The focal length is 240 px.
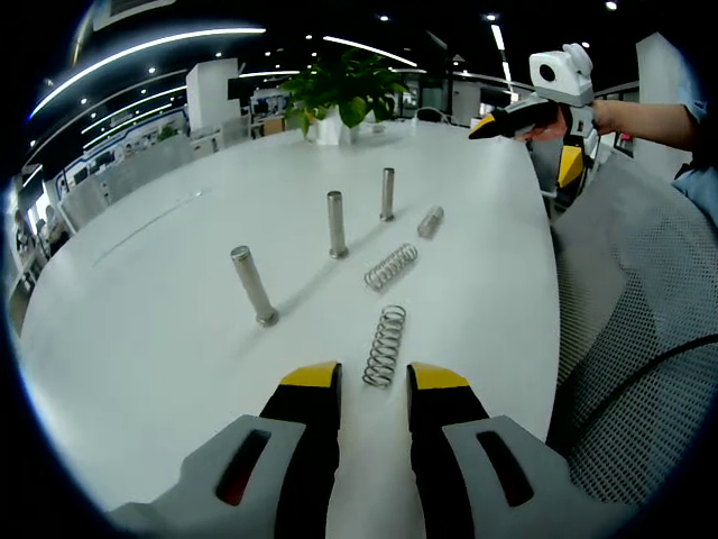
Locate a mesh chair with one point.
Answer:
[651,337]

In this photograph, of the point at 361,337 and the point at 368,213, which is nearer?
the point at 361,337

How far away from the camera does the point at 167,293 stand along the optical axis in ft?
0.536

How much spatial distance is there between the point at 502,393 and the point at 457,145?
82.2 cm

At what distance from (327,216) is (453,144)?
693 millimetres

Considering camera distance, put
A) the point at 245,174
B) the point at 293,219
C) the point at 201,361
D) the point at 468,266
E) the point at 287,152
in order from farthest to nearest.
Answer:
the point at 287,152 > the point at 245,174 > the point at 293,219 > the point at 468,266 > the point at 201,361

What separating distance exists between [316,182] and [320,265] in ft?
0.718

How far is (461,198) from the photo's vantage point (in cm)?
32.3

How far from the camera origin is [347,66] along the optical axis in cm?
46.3

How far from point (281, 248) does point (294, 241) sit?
16 mm

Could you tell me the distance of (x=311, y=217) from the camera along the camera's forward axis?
270 millimetres

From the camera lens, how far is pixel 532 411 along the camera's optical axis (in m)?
0.092

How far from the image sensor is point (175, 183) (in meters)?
0.486

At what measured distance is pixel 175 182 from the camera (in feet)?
1.616

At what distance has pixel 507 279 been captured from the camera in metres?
0.184

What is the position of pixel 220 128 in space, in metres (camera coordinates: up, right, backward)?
(1.632, -1.828, -2.158)

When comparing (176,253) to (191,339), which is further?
(176,253)

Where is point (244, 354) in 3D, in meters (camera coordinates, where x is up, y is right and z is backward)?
(-0.059, -0.079, -0.128)
